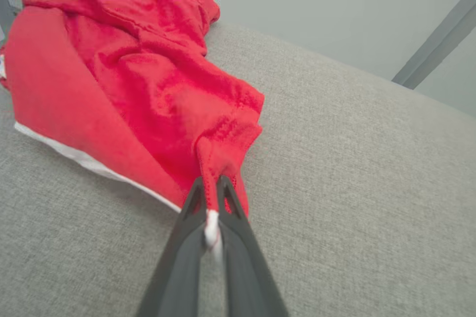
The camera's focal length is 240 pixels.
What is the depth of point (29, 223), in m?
0.126
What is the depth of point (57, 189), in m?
0.139
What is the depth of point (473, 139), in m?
0.239
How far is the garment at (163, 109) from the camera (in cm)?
15.2
